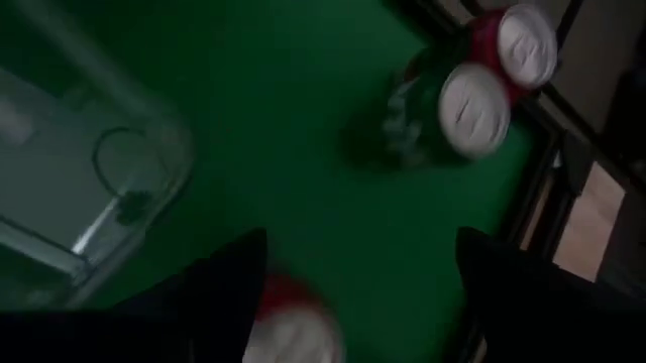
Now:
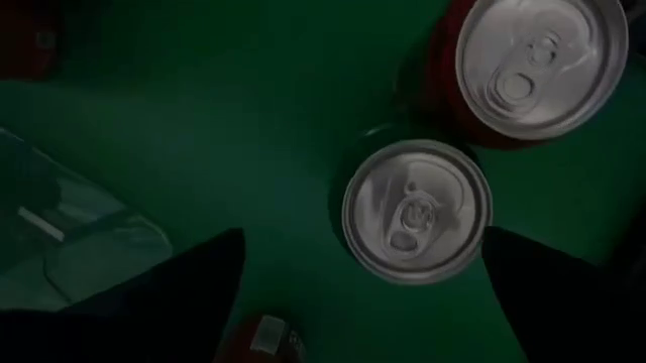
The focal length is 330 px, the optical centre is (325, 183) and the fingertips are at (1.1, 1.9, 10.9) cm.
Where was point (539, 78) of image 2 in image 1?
[529, 53]
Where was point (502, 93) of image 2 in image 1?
[515, 55]
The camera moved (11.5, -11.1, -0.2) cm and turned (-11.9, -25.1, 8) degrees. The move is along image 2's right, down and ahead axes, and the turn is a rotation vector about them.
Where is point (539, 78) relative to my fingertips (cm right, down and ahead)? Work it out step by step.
Same point in image 1: (529, 53)
Lens distortion: small
Without the rotation = (529, 53) rotated by (11.9, 25.1, -8) degrees = (859, -217)
Shift in x = 859 − 539 = 320 px
Pixels from centre = 859 − 325 = 534 px
Depth = (focal length × move right − pixels from centre × move ahead) / shift = (330 × 11.5 − 534 × (-0.2)) / 320 = (3795 − (-106.8)) / 320 = 3901.8 / 320 = 12.2 cm
Right of the camera = (x − centre x) × depth / focal length = (539 − 325) × 12.2 / 330 = 7.9 cm
Down from the camera = (y − centre y) × depth / focal length = (78 − 183) × 12.2 / 330 = -3.9 cm
From the fingertips = (right, down, depth) − fingertips = (7.9, -3.9, 12.2) − (1.1, 1.9, 10.9) = (6.8, -5.8, 1.3) cm
Would closing now pinch that exact spot? no
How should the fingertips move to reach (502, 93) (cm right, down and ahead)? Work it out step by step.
Same point in image 1: (515, 55)
Lens distortion: small
Without the rotation = (515, 55) rotated by (11.9, 25.1, -8) degrees = (819, -197)
Shift in x = 819 − 502 = 317 px
Pixels from centre = 819 − 325 = 494 px
Depth = (focal length × move right − pixels from centre × move ahead) / shift = (330 × 11.5 − 494 × (-0.2)) / 317 = (3795 − (-98.8)) / 317 = 3893.8 / 317 = 12.3 cm
Right of the camera = (x − centre x) × depth / focal length = (502 − 325) × 12.3 / 330 = 6.6 cm
Down from the camera = (y − centre y) × depth / focal length = (93 − 183) × 12.3 / 330 = -3.4 cm
From the fingertips = (right, down, depth) − fingertips = (6.6, -3.4, 12.3) − (1.1, 1.9, 10.9) = (5.5, -5.3, 1.4) cm
Would closing now pinch that exact spot? no
